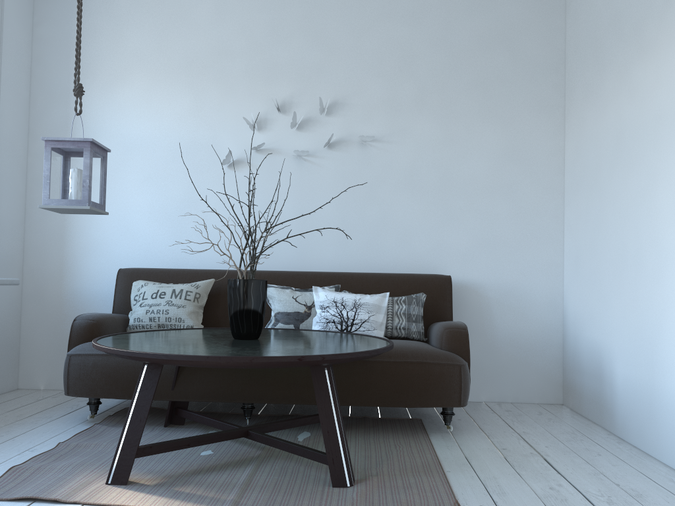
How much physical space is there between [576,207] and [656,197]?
0.99 meters

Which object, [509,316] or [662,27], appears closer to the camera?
[662,27]

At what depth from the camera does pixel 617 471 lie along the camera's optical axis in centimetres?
244

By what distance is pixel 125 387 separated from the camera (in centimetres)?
295

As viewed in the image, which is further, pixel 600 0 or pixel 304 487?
pixel 600 0

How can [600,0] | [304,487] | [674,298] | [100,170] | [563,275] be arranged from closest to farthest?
1. [304,487]
2. [674,298]
3. [100,170]
4. [600,0]
5. [563,275]

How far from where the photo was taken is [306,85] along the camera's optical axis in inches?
157

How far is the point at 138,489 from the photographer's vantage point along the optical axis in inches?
82.6

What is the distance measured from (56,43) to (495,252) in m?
3.34

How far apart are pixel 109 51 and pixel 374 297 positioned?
253 centimetres

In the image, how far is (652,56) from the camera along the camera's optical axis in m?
2.75

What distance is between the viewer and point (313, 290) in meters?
3.44

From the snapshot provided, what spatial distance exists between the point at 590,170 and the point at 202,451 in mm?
2657

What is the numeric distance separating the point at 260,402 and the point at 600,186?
2223 mm

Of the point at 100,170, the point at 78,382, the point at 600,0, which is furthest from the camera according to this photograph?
the point at 600,0

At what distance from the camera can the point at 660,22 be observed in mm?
2677

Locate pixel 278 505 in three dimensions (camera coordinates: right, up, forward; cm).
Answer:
(-20, -82, 198)

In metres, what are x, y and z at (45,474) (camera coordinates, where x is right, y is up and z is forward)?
(-1.11, -0.80, 2.22)

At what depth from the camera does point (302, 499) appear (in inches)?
80.3

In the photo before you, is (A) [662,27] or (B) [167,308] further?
(B) [167,308]

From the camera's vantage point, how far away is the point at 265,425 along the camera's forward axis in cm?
266

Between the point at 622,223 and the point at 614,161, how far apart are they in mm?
361

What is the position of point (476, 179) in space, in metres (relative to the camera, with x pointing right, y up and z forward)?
(0.93, 0.56, 3.91)
